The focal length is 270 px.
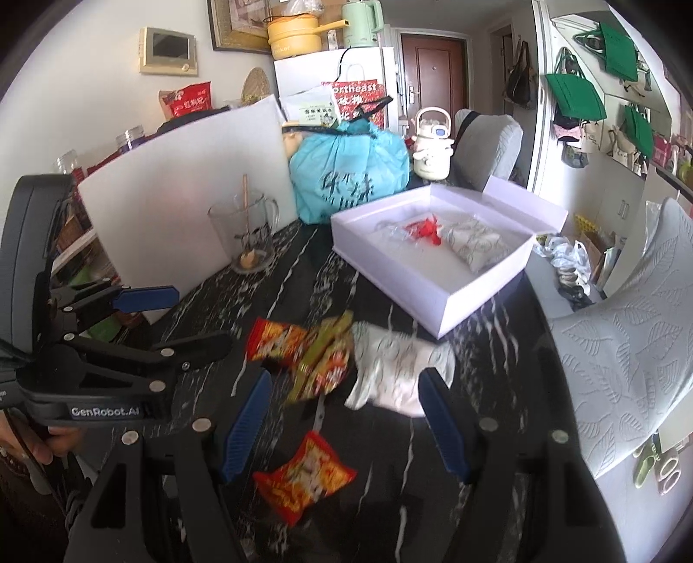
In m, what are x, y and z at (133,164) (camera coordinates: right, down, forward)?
(-0.279, -0.179, 0.236)

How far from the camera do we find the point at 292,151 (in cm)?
43.8

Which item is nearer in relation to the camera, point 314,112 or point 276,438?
point 276,438

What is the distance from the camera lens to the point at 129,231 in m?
0.270

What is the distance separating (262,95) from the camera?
663 mm

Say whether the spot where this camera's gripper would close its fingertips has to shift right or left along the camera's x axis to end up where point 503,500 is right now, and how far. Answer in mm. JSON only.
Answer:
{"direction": "right", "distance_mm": 38}

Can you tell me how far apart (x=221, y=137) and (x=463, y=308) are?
1.345 feet

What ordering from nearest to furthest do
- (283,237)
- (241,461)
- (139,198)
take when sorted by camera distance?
1. (241,461)
2. (139,198)
3. (283,237)

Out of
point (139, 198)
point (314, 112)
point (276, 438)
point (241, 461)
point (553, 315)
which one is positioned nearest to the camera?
point (241, 461)

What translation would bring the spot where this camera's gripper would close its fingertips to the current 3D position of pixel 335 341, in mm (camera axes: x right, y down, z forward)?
(-8, -3, 83)

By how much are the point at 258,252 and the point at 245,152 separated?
17.1cm

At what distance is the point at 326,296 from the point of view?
1.140 feet

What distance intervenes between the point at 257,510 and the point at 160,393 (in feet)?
0.530

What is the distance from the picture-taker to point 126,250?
0.276 m

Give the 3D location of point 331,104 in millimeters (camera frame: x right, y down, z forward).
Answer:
(-41, -663, 725)

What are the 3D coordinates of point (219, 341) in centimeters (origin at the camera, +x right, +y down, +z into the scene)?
(-7.4, 2.5, 14.7)

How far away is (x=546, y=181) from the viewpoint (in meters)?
1.438

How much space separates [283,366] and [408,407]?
137 mm

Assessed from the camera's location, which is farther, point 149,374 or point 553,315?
point 553,315

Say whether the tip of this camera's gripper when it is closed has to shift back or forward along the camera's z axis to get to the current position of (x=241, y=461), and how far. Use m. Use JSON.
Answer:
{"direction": "back", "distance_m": 0.058}

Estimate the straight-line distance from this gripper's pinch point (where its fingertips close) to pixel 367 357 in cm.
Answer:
9.9

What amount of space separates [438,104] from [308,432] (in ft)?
14.021

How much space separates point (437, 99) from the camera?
9.470 feet

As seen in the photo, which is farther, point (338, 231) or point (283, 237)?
point (283, 237)

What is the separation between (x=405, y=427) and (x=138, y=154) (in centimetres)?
45.0

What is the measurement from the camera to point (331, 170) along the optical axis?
38.3 centimetres

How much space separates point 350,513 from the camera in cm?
16.2
